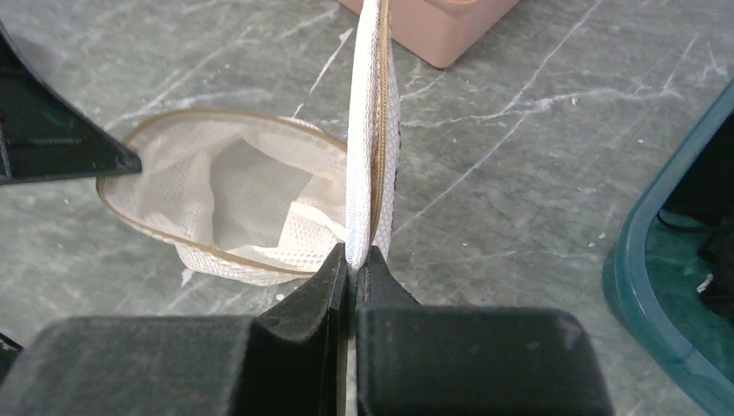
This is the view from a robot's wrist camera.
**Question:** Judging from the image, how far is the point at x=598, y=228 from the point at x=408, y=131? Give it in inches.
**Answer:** approx. 8.0 in

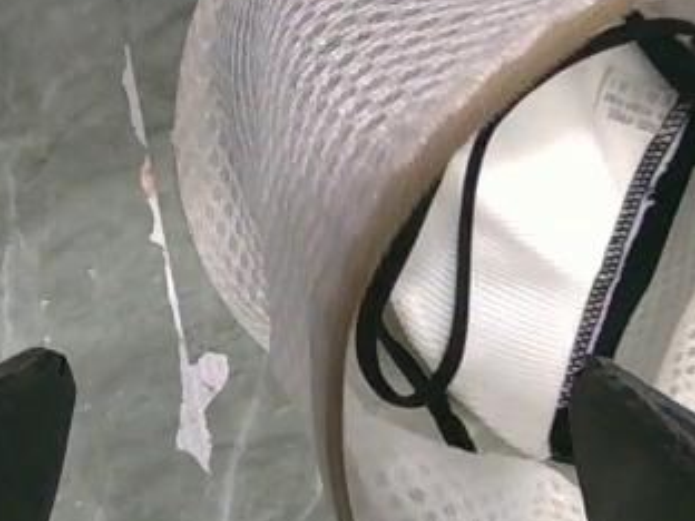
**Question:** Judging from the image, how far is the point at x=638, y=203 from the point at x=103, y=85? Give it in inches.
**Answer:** approx. 5.9 in

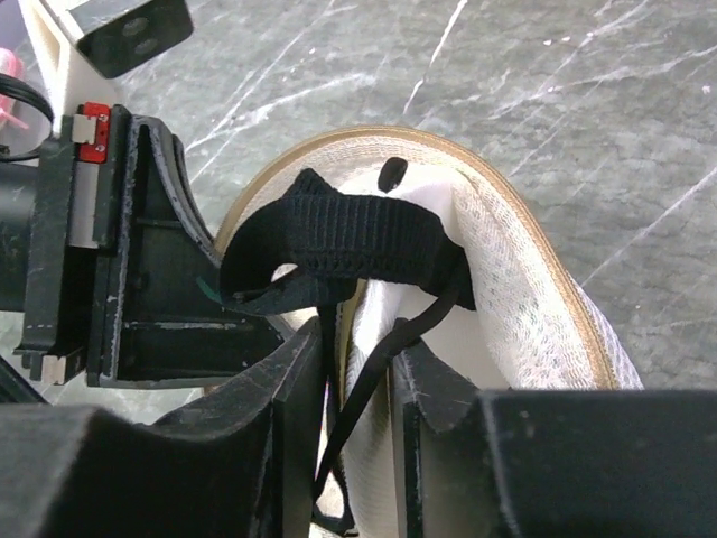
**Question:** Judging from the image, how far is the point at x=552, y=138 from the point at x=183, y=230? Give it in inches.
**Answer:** approx. 8.1 in

